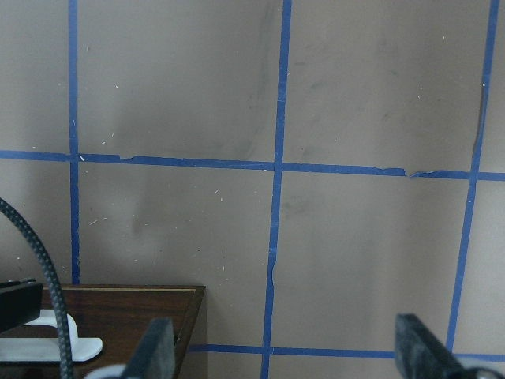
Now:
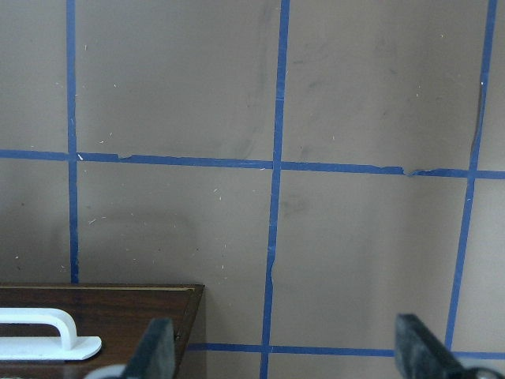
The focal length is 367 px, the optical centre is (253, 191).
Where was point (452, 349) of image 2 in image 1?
[453, 350]
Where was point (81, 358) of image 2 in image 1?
[82, 359]
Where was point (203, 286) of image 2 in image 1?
[204, 287]
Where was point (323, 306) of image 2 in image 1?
[324, 308]
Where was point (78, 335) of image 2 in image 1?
[79, 336]
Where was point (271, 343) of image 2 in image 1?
[272, 345]
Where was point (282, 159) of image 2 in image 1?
[284, 161]
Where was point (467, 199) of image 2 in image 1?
[469, 200]
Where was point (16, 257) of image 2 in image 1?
[18, 257]
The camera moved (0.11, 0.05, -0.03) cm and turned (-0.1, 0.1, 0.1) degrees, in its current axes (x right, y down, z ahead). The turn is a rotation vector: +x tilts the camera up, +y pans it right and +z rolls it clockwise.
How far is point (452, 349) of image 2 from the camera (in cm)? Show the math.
In image 1: (453, 350)
Lens distortion: small
Without the rotation = (453, 350) rotated by (0.1, -0.1, -0.1) degrees = (452, 349)
Shift in x = 452 − 452 = 0 px, too small to triangulate
Depth by eye ≈ 47.9 cm
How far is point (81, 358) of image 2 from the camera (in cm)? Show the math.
In image 1: (82, 359)
Lens distortion: small
Without the rotation = (82, 359) rotated by (0.1, -0.1, -0.1) degrees = (82, 359)
Shift in x = 82 − 81 = 1 px, too small to triangulate
Depth by eye ≈ 33.0 cm
